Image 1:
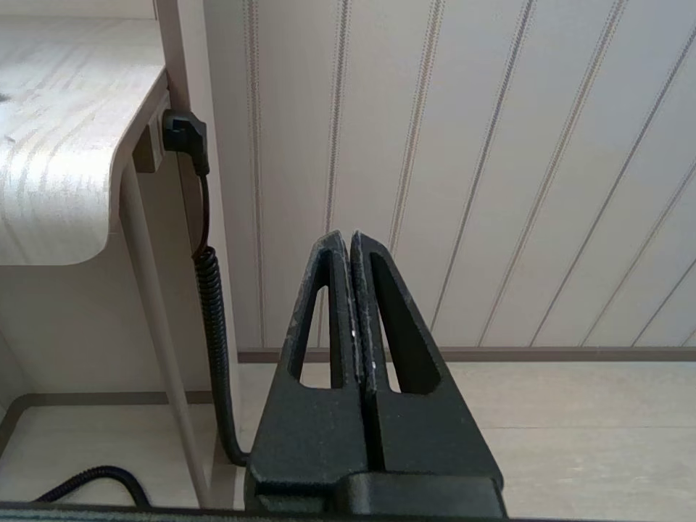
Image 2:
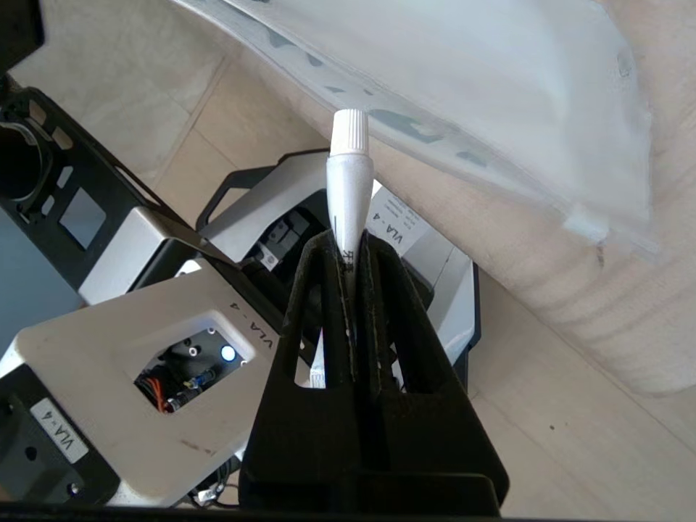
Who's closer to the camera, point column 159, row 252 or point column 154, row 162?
Point column 159, row 252.

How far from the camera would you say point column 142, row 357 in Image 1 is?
41.3 inches.

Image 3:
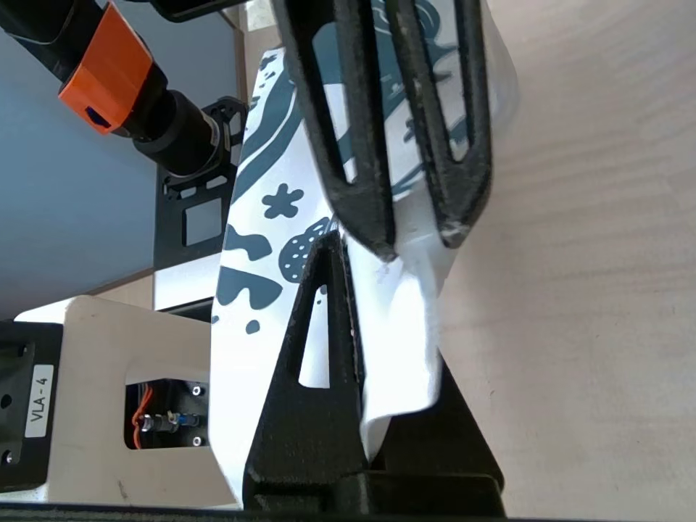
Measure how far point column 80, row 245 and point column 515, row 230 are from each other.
50.5 inches.

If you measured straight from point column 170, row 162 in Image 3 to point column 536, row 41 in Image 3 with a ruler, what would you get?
17.2 inches.

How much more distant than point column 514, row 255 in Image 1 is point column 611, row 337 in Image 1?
7.7 inches.

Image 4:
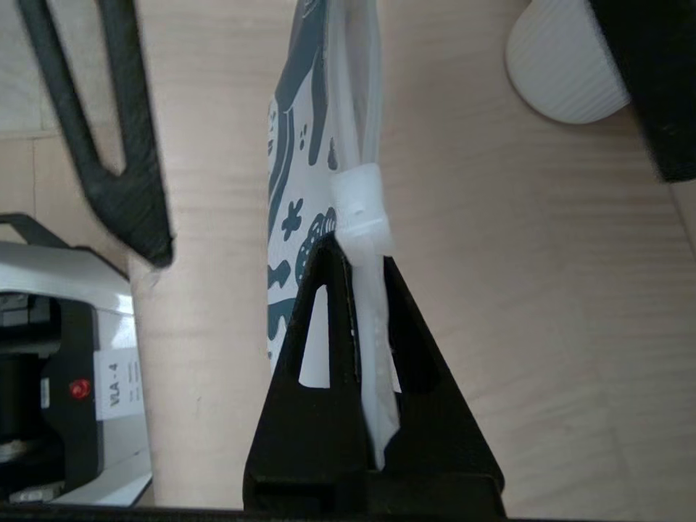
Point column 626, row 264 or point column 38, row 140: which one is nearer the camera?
Point column 626, row 264.

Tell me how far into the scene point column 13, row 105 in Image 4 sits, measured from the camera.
40.7 inches.

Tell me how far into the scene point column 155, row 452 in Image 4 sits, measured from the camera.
9.3 inches.

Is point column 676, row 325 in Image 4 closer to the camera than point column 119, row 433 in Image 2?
No.

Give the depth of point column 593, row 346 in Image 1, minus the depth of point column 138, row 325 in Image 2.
33.0 inches.

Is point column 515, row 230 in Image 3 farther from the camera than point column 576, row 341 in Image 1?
No.

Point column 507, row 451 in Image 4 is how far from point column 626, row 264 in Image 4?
5.7 inches.

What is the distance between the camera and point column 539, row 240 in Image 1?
37.3 inches.

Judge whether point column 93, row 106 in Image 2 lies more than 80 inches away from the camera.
No.

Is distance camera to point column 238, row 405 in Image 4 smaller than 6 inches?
No.

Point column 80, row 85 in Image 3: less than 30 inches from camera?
Yes.

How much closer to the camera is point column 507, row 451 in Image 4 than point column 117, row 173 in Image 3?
28.5 inches.

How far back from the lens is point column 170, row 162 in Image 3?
22.1 inches.

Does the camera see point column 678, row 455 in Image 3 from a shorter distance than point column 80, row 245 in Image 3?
Yes.

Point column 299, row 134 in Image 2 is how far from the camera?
43.4 inches.

